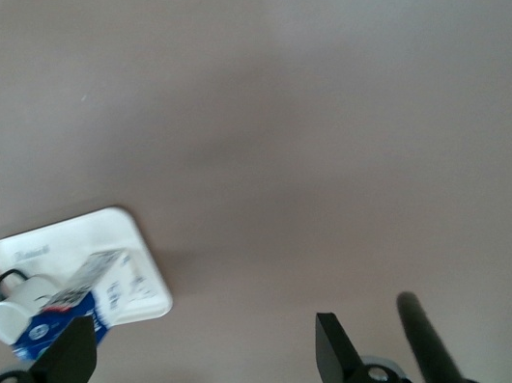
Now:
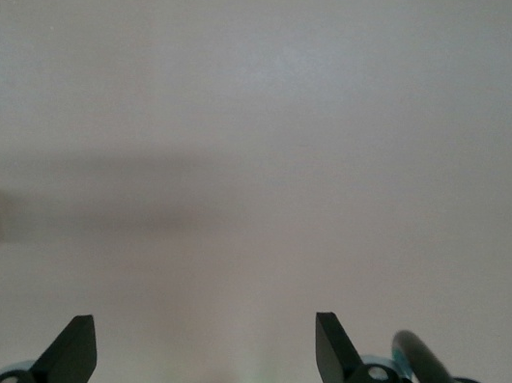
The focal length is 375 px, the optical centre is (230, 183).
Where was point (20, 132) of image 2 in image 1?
[170, 191]
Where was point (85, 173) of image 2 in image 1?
[245, 213]
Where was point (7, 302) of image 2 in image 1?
[207, 344]
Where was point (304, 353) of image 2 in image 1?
out of view
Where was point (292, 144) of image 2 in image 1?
[488, 114]
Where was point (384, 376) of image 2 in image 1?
on the gripper
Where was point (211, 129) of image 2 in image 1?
[374, 129]
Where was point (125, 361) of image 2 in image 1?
hidden
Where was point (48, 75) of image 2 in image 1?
[178, 127]
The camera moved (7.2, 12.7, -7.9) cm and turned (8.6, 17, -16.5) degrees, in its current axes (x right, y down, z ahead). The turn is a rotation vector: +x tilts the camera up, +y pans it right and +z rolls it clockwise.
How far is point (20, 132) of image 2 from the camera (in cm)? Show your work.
In image 1: (170, 191)
Lens distortion: small
With the camera's turn undone = (170, 191) rotated by (-8.6, -17, 16.5) degrees = (38, 214)
Disparity in y = 214 - 132 = 82 px
Pixels from centre = 214 - 183 = 31 px
Depth = (focal length * move down - pixels from centre * move ahead) / disparity = (375 * 12.7 - 31 * (-7.9)) / 82 = (4762.5 - (-244.9)) / 82 = 5007.4 / 82 = 61.1 cm
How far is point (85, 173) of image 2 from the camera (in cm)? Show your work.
In image 1: (245, 213)
Lens distortion: small
With the camera's turn undone = (245, 213) rotated by (-8.6, -17, 16.5) degrees = (114, 259)
Disparity in y = 259 - 173 = 86 px
Pixels from centre = 259 - 183 = 76 px
Depth = (focal length * move down - pixels from centre * move ahead) / disparity = (375 * 12.7 - 76 * (-7.9)) / 86 = (4762.5 - (-600.4)) / 86 = 5362.9 / 86 = 62.4 cm
